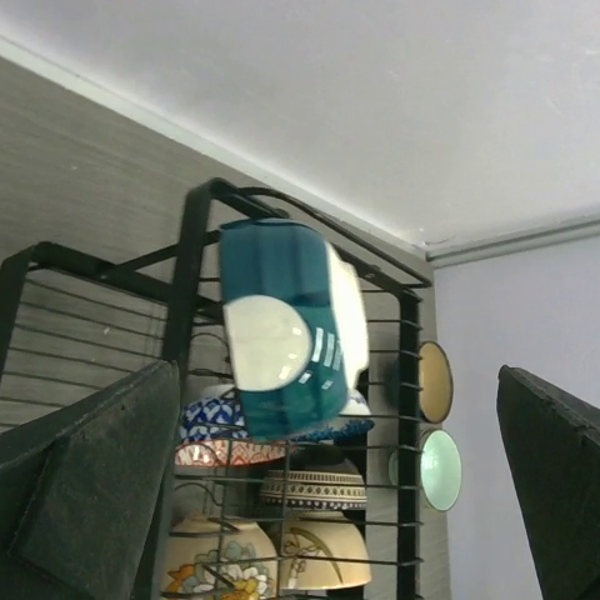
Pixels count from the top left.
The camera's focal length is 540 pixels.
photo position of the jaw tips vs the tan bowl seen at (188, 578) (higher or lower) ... Higher.
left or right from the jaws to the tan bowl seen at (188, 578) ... Left.
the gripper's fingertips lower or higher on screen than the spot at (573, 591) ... Higher.
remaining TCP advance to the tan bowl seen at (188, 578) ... 17 mm.
